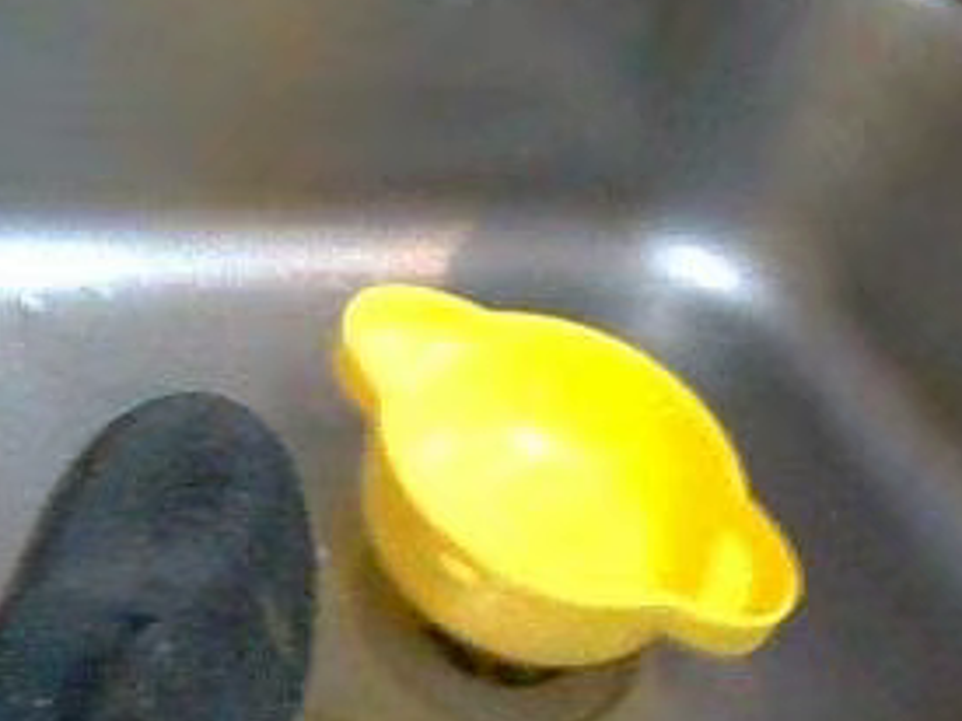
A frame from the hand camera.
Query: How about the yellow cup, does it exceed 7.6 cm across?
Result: yes
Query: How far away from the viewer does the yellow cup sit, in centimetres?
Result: The estimated depth of the yellow cup from the camera is 40.9 cm.
